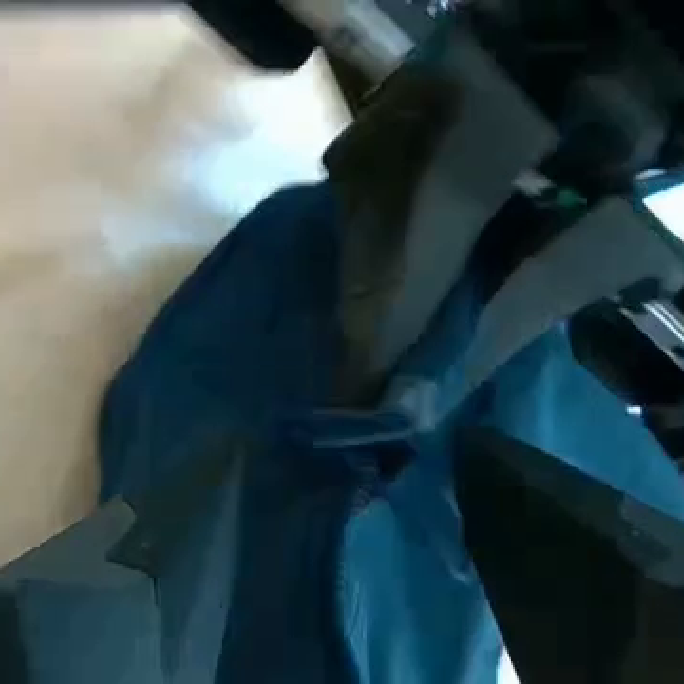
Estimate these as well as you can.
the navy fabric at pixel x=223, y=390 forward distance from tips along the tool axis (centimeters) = 5.2
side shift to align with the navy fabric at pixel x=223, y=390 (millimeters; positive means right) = -34
